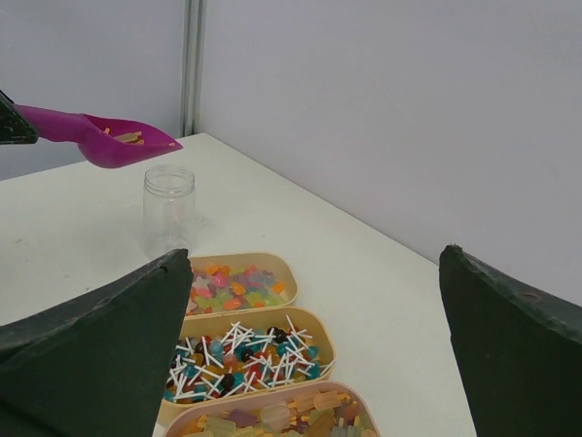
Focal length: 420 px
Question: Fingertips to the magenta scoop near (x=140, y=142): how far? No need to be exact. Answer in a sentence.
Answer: I estimate 14 inches.

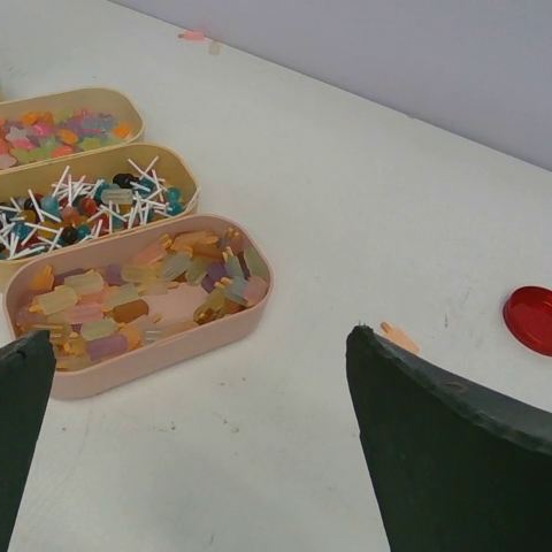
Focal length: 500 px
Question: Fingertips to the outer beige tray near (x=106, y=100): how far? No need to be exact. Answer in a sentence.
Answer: I estimate 17 inches.

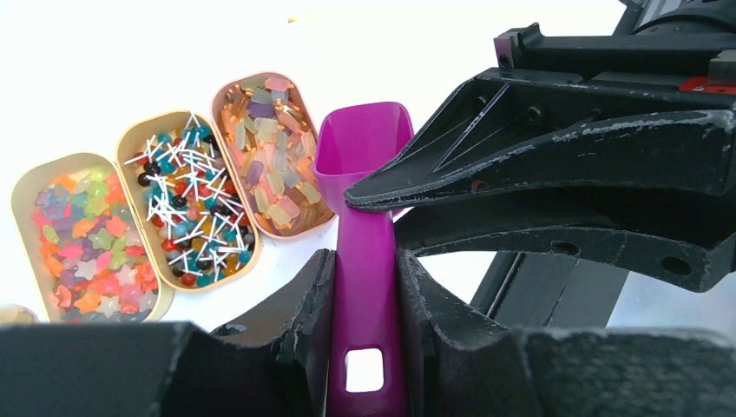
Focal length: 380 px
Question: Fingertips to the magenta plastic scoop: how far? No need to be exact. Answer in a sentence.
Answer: I estimate 4 inches.

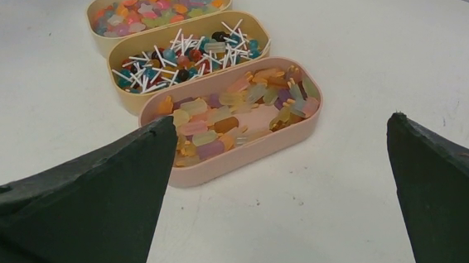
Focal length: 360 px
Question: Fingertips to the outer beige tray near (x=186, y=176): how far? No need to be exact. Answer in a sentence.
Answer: I estimate 8 inches.

